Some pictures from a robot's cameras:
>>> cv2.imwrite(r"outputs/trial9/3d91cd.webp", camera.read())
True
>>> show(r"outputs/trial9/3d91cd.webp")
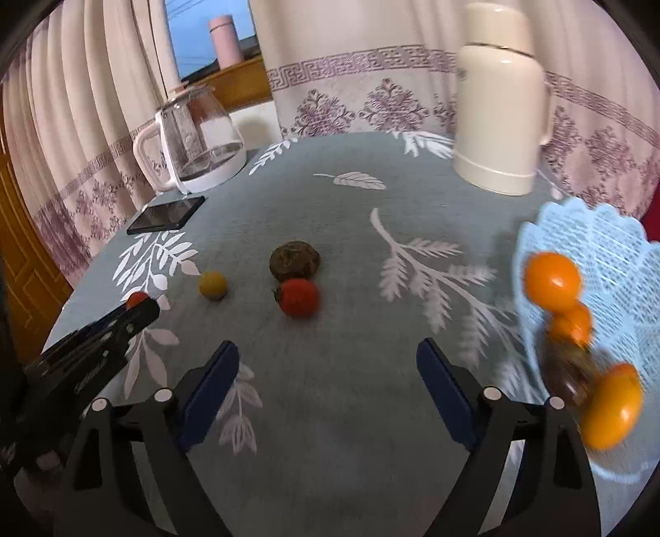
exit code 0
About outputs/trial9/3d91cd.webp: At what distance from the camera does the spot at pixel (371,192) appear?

approx. 10.9 inches

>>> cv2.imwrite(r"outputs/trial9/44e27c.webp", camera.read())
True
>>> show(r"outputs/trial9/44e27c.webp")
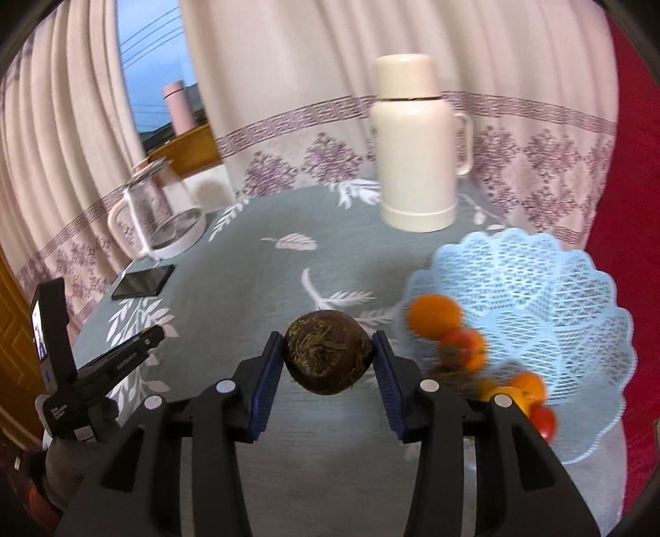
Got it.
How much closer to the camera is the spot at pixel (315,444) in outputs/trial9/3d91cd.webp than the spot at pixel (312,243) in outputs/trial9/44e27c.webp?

9.6 inches

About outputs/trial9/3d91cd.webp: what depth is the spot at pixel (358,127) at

approx. 19.1 inches

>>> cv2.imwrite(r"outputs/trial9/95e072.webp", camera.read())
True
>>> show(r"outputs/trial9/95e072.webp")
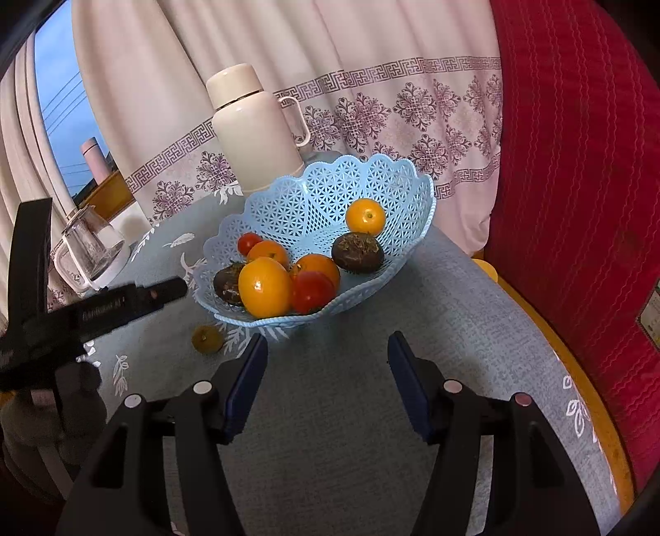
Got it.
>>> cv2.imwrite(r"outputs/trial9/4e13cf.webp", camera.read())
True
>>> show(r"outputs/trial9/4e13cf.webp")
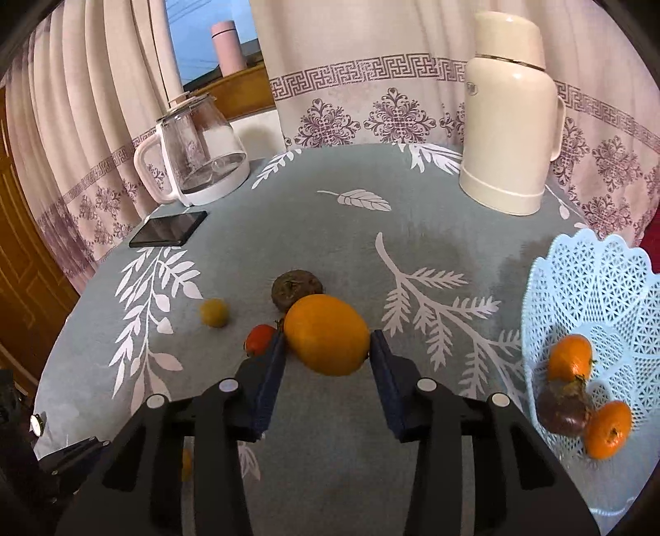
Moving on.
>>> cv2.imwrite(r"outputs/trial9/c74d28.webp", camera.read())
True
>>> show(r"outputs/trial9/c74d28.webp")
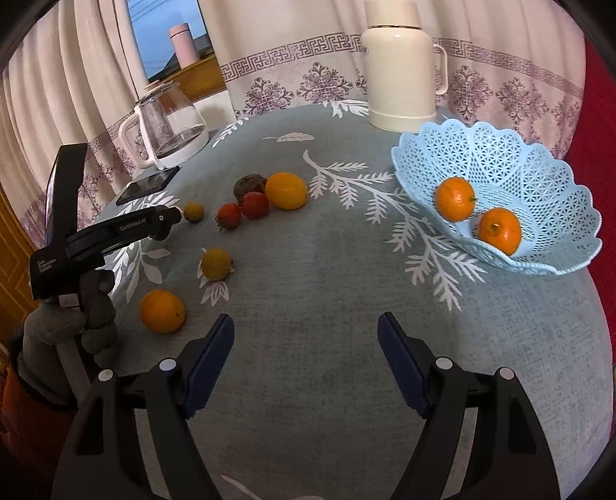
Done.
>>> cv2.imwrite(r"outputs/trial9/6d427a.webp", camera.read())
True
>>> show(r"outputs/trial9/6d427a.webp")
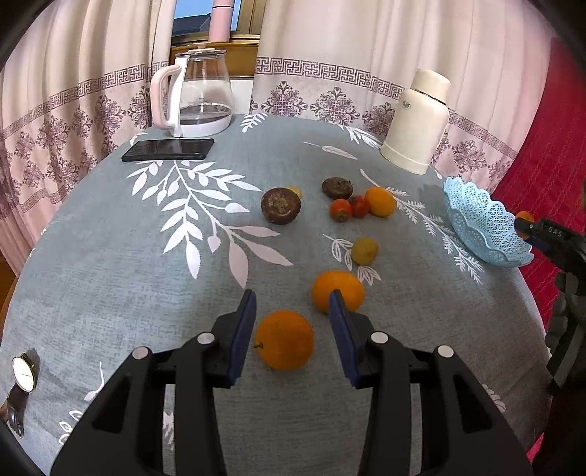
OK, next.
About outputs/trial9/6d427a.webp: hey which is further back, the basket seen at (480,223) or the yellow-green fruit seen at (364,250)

the basket

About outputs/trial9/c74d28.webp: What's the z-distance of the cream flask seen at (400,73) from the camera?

approx. 10.1 inches

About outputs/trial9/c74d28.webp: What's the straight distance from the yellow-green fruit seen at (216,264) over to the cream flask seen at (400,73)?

approx. 14.1 inches

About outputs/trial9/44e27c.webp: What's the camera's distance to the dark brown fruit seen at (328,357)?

approx. 4.0 inches

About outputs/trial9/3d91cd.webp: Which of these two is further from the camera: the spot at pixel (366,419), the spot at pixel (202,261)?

the spot at pixel (202,261)

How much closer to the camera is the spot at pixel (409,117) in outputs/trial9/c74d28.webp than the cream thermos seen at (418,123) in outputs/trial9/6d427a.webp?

2.8 inches

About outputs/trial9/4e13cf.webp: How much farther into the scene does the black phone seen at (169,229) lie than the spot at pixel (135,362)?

approx. 6.2 inches

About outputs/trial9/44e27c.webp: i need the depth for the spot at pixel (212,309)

approx. 12.1 inches

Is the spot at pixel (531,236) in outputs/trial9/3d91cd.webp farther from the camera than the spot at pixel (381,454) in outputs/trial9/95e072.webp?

yep

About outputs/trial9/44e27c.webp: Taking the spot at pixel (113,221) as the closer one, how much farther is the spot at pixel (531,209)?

approx. 7.3 inches

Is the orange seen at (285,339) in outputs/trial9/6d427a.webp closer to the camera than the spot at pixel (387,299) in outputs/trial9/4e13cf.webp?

yep

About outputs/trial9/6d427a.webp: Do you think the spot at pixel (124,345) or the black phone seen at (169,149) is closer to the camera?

the spot at pixel (124,345)

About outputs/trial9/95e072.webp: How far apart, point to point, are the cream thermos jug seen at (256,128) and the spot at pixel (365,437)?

approx. 15.9 inches

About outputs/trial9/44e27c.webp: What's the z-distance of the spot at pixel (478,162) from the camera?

approx. 18.6 inches

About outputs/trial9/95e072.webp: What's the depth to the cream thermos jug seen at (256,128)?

approx. 13.3 inches

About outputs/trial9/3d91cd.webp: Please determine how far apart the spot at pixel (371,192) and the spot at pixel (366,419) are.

approx. 9.2 inches

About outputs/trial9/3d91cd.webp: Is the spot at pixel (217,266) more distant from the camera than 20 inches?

nope

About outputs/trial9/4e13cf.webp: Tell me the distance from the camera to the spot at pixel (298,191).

approx. 13.8 inches

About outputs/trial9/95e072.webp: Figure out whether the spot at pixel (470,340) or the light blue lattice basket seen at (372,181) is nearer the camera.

the spot at pixel (470,340)

